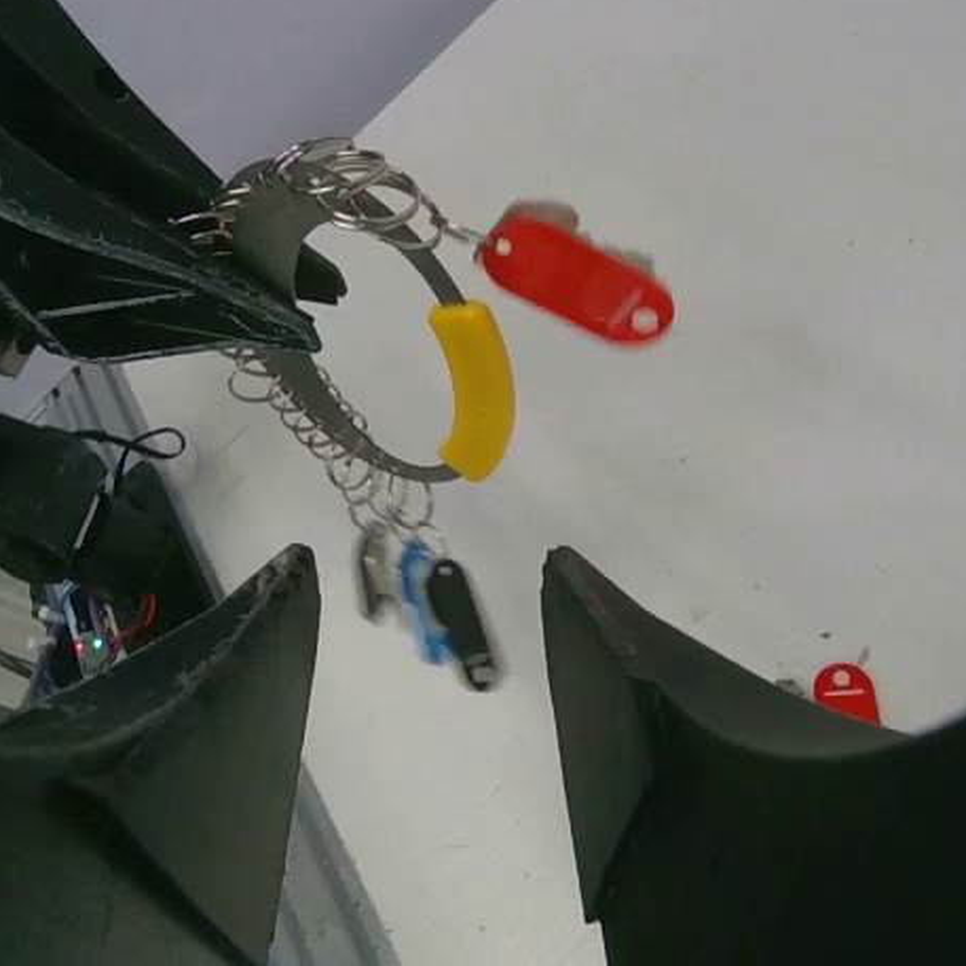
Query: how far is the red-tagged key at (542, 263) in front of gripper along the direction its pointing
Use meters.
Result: 0.065 m
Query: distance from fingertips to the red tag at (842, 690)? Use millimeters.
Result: 247 mm
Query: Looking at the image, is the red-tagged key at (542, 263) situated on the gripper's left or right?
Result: right
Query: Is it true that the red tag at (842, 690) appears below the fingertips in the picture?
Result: yes
